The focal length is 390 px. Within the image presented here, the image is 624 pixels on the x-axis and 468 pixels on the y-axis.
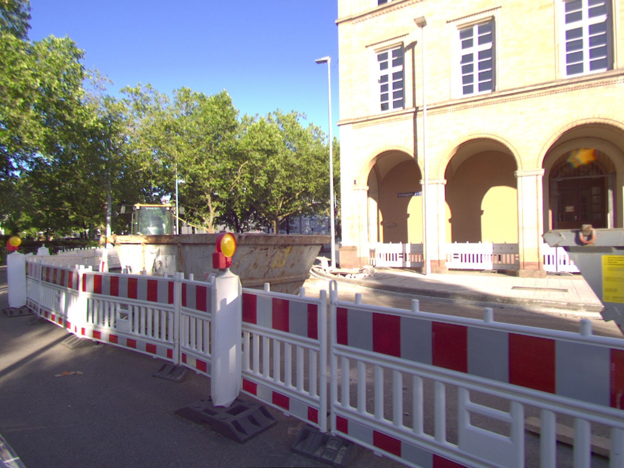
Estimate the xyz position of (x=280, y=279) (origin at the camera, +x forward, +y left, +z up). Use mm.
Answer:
(5548, 462, -637)

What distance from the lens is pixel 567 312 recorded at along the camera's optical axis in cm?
875

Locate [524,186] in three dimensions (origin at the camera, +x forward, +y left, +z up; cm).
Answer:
(1303, -686, 150)

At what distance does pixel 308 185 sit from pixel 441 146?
104 feet

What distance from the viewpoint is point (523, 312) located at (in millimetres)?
8872

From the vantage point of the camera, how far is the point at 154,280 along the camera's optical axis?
19.3ft

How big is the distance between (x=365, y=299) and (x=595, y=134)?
10.9 m

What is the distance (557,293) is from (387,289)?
164 inches

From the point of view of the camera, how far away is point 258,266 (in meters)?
5.16

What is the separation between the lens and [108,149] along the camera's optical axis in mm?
24718

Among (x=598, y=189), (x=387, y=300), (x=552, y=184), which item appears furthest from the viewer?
(x=598, y=189)

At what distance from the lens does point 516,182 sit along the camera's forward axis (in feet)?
52.3

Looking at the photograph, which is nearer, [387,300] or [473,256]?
[387,300]

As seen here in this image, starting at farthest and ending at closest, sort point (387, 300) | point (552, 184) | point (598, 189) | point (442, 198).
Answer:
point (598, 189) → point (552, 184) → point (442, 198) → point (387, 300)

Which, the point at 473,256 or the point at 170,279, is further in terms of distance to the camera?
the point at 473,256

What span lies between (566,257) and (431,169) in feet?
16.8

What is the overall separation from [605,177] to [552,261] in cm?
579

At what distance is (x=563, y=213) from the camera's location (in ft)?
56.3

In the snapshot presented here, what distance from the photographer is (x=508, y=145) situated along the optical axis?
521 inches

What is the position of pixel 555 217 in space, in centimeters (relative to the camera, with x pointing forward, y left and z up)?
(1564, -939, 63)

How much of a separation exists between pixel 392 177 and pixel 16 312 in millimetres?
15221

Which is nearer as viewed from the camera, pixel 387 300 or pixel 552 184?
pixel 387 300

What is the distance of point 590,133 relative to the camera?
47.8 feet
